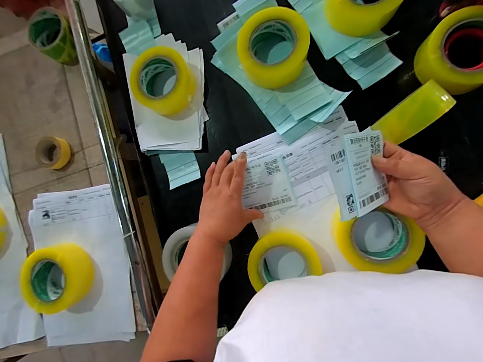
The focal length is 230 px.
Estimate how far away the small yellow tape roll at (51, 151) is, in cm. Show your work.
Opposite edges: (35, 153), (71, 153)
True size ≈ 7.9 cm
Size in the image = 71 − 35 = 36 px
Distance = focal length × true size ÷ size in the image = 230 × 7.9 ÷ 36 = 50.5 cm
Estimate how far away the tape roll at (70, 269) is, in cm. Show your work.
Opposite edges: (19, 278), (94, 278)
True size ≈ 15.5 cm
Size in the image = 94 − 19 = 75 px
Distance = focal length × true size ÷ size in the image = 230 × 15.5 ÷ 75 = 47.5 cm
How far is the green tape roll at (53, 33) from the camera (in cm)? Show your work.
Opposite edges: (53, 8), (54, 60)
True size ≈ 11.3 cm
Size in the image = √((54 − 53)² + (60 − 8)²) = 52 px
Distance = focal length × true size ÷ size in the image = 230 × 11.3 ÷ 52 = 50.0 cm
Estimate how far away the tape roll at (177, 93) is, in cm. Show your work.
Opposite edges: (165, 46), (165, 116)
True size ≈ 14.6 cm
Size in the image = 116 − 46 = 70 px
Distance = focal length × true size ÷ size in the image = 230 × 14.6 ÷ 70 = 48.0 cm
